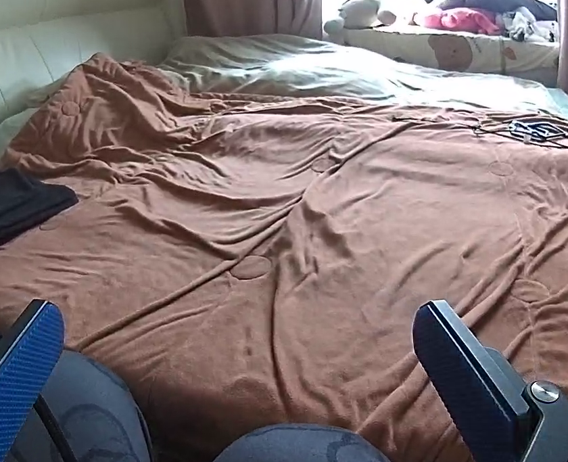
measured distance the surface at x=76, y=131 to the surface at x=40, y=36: 55.1 centimeters.
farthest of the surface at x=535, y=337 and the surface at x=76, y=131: The surface at x=76, y=131.
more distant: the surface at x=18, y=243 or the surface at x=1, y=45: The surface at x=1, y=45.
